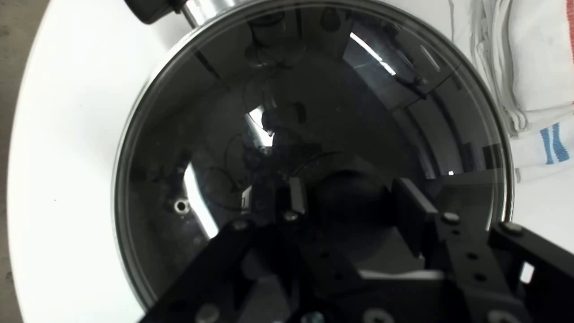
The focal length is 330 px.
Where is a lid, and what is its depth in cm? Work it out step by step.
Position in the image: (319, 92)
Edges: (118, 165), (495, 113)
Size in the image = √((495 − 118)² + (165 − 113)²) = 381 px
Real size ≈ 23.1 cm
Depth = focal length × real size ÷ size in the image = 330 × 23.1 ÷ 381 = 20.0 cm
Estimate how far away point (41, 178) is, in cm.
28.6
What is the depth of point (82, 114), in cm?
28.6
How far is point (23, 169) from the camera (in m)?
0.283
